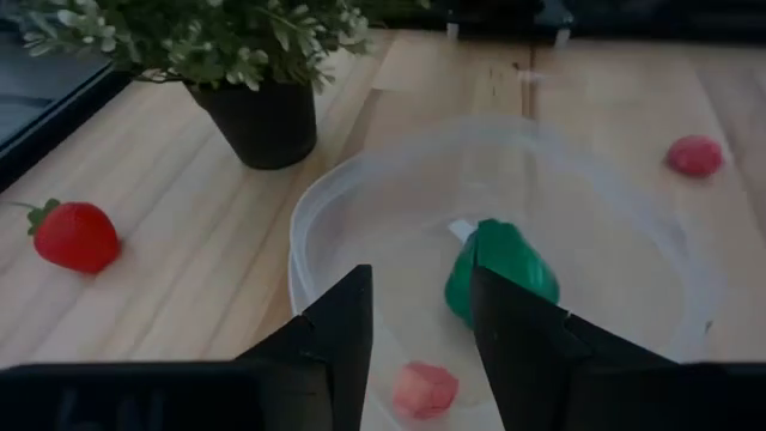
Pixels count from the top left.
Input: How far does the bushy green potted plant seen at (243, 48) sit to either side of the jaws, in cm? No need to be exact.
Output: Left: 7 centimetres
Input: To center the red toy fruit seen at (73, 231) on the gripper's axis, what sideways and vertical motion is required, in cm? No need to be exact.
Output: Left: 20 centimetres, down: 3 centimetres
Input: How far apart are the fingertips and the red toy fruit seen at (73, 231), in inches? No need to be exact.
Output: About 9 inches
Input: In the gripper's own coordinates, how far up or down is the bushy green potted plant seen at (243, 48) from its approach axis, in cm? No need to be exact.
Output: Up: 7 centimetres
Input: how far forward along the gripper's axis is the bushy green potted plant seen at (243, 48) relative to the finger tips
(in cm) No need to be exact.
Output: About 9 centimetres
